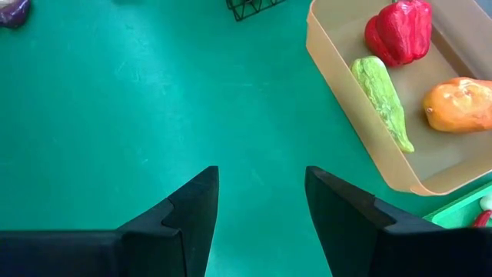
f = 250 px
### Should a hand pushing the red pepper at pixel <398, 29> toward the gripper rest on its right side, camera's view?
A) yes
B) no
A

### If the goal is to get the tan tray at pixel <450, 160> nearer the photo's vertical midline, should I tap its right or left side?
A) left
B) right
B

